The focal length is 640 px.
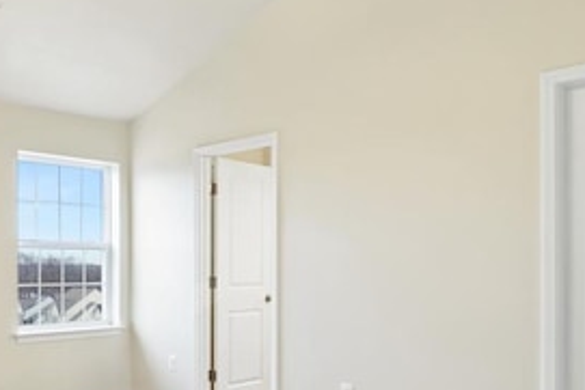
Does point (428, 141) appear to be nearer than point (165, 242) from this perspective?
Yes

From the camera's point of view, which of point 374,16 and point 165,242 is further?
point 165,242

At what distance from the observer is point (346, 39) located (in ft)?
13.1

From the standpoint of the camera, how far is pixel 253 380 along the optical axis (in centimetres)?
502

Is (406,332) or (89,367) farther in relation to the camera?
(89,367)

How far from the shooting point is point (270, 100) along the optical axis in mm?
4361

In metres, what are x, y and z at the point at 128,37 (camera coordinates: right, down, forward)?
(-1.11, -1.03, 4.25)

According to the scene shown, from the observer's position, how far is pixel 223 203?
4904mm

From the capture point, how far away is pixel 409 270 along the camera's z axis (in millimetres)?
3620

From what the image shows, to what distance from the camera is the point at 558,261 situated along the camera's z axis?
10.5ft

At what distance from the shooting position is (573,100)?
329cm

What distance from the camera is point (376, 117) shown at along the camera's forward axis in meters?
3.84

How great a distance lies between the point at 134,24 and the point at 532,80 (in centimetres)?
233

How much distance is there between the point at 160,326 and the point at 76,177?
4.66 ft

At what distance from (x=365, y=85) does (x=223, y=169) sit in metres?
1.45

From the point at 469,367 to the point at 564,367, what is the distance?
1.38 ft

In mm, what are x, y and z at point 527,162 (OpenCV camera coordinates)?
(1074, -127, 3309)

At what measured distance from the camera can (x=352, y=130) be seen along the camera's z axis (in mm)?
3938

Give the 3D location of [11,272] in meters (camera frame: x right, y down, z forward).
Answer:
(-2.12, 0.58, 4.48)

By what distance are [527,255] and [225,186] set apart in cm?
236

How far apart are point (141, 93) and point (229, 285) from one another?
5.41 feet
